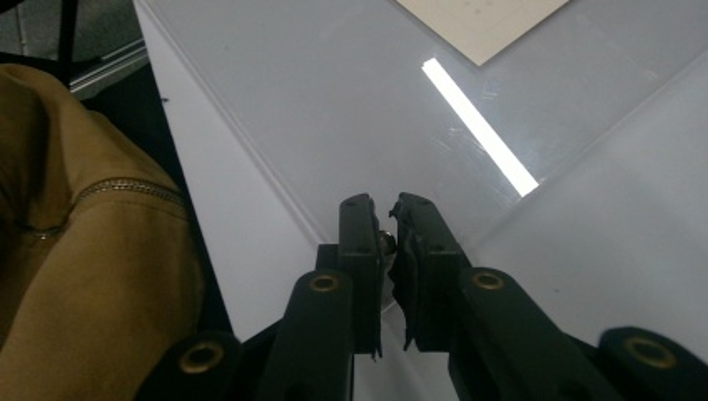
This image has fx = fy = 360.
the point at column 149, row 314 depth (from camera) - 193 millimetres
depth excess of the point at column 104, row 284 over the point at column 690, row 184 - 56 millimetres
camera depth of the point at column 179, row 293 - 212 millimetres
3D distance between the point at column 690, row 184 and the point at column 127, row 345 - 255 millimetres
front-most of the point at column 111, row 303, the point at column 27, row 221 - the point at column 111, row 303
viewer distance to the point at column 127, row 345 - 182 millimetres
